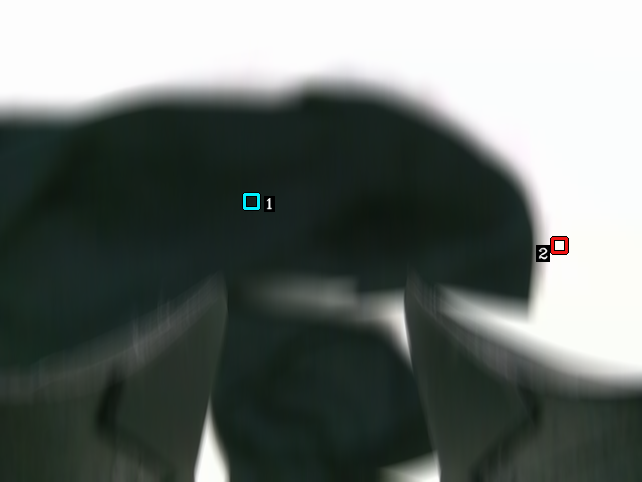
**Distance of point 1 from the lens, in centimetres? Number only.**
25.9

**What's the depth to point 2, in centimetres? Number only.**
24.5

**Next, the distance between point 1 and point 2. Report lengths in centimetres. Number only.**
19.9

